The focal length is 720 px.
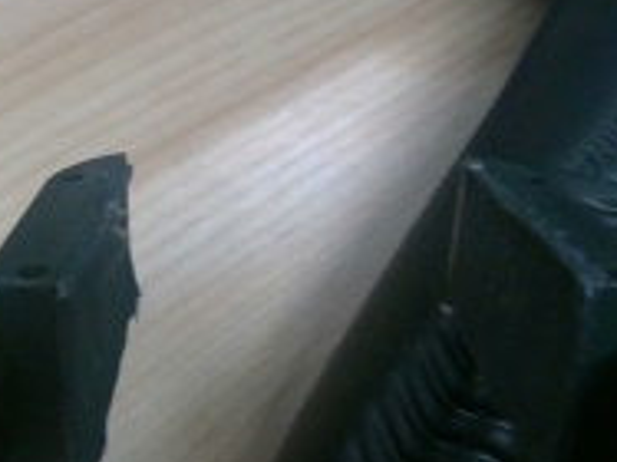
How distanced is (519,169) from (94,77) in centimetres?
11.0

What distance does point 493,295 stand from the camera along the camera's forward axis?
0.303 ft

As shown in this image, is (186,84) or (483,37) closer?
(186,84)

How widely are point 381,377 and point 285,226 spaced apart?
59mm

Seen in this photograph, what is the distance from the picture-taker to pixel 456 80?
18.5 centimetres

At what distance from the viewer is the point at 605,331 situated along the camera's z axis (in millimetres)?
74

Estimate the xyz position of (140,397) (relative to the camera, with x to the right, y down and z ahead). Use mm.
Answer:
(-32, 31, 133)

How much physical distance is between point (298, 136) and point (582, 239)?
0.096 meters

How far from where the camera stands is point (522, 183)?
0.094 m

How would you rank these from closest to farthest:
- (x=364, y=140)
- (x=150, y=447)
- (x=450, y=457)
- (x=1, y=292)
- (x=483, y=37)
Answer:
(x=1, y=292)
(x=450, y=457)
(x=150, y=447)
(x=364, y=140)
(x=483, y=37)

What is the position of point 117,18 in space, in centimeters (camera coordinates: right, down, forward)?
(-5.0, -5.5, 18.0)

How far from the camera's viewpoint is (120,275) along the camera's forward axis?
94 mm

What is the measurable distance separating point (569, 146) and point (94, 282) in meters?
0.091

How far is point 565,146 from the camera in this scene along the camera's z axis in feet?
0.435

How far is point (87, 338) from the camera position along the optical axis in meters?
0.078

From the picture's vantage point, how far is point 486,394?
0.320 feet

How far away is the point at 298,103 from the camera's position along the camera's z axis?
17.4 cm

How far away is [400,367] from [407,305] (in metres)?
0.012

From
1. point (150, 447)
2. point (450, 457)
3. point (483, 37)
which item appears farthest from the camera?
point (483, 37)

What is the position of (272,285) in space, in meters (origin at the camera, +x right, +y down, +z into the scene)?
(-0.008, 0.011, 0.149)

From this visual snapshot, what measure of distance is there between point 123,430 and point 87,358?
0.058 meters

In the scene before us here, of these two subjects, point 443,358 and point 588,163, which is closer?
point 443,358

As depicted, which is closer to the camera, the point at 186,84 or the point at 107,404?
the point at 107,404
